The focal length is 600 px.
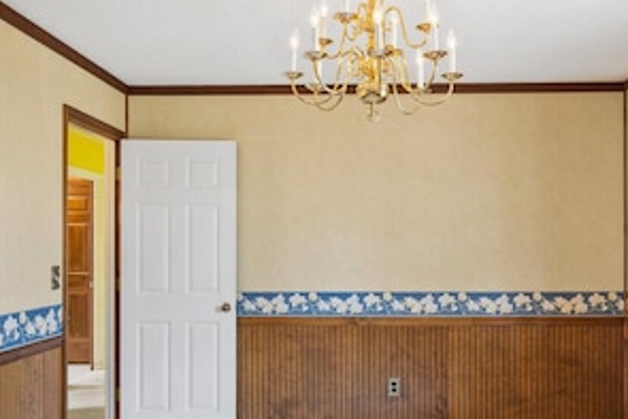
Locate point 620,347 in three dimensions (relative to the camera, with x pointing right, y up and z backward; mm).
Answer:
(2186, -985, -4052)

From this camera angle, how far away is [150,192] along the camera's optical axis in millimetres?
4363

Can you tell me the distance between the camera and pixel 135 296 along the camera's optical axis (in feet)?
14.1

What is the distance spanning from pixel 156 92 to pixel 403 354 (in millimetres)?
2612

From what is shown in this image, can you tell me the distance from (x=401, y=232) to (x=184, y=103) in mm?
1843

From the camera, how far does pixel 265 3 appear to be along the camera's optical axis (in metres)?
2.97

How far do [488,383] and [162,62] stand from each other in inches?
121

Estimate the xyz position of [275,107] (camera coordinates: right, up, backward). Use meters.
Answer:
(-0.26, 0.73, -4.48)

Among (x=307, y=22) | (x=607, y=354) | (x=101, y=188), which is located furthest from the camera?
(x=101, y=188)

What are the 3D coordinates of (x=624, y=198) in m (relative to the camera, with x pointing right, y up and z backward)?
(2.24, 0.08, -4.15)

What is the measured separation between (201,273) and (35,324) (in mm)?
1208

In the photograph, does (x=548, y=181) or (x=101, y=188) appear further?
(x=101, y=188)

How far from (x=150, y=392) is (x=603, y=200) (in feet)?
11.4

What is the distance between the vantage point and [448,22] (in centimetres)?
313

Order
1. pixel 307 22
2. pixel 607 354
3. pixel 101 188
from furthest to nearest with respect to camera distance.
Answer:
pixel 101 188, pixel 607 354, pixel 307 22

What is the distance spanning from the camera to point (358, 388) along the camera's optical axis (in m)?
4.24

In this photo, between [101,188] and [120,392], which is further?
[101,188]

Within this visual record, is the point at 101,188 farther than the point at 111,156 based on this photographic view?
Yes

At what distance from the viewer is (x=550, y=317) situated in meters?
4.14

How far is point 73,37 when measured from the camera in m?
3.56

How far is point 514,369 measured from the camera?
4127 mm

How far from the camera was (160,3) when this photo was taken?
9.90ft

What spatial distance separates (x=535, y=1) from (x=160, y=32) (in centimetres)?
197
